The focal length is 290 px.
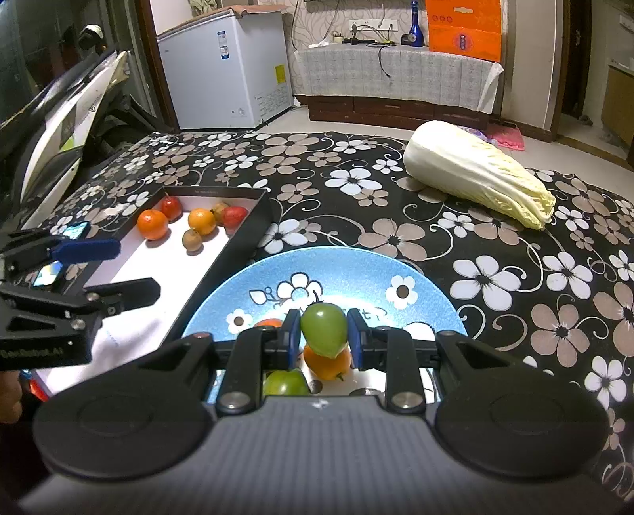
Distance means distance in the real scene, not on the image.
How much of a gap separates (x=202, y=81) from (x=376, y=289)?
6.803 ft

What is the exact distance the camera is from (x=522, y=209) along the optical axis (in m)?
0.277

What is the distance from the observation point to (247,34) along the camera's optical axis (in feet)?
4.802

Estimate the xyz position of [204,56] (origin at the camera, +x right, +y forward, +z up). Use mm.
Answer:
(-781, 1566, 1253)

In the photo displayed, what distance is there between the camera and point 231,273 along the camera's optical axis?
10.51 inches

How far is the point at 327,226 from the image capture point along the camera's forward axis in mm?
327

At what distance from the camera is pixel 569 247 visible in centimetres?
26.0

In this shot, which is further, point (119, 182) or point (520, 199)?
point (119, 182)

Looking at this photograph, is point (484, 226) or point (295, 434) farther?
point (484, 226)

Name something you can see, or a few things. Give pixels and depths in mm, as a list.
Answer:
- green fruit (324, 334): 136 mm

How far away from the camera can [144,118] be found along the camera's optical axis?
47.56 inches

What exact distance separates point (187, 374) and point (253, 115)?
1.985 meters

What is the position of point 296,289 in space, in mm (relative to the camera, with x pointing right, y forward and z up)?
(-21, 252, -39)

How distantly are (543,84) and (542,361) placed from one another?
203.0 cm

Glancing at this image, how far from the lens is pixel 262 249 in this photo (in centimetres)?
31.1

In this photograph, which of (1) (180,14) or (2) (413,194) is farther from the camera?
(1) (180,14)

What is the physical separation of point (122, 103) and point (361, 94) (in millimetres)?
1331

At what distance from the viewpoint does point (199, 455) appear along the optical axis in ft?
0.123
